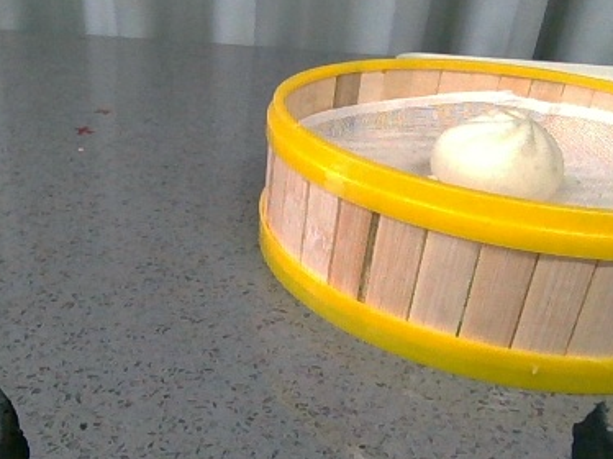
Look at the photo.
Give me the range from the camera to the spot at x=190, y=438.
Close to 0.193 m.
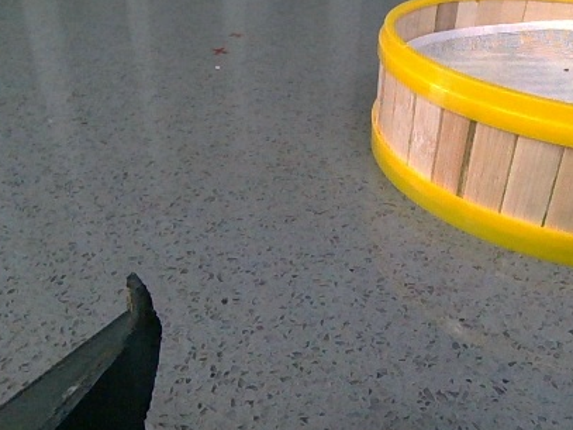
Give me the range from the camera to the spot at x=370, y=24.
Close to 0.555 m.
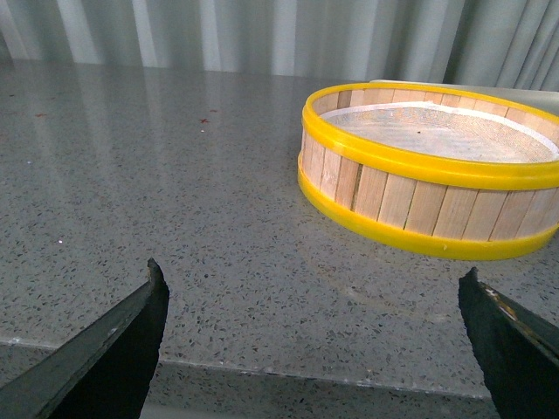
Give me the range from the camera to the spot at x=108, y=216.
Close to 0.255 m.
